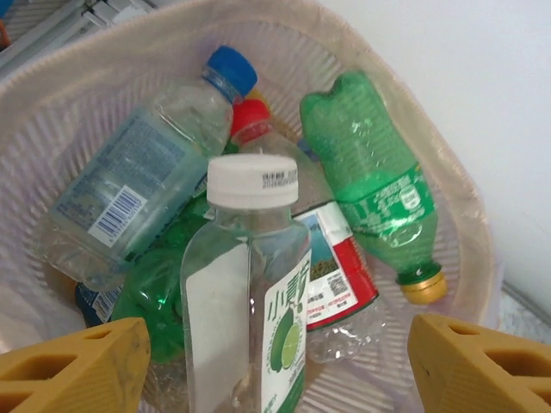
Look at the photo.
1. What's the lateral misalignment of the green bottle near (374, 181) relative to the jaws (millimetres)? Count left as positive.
-60
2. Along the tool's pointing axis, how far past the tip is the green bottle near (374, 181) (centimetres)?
12.5
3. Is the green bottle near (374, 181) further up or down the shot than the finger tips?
up
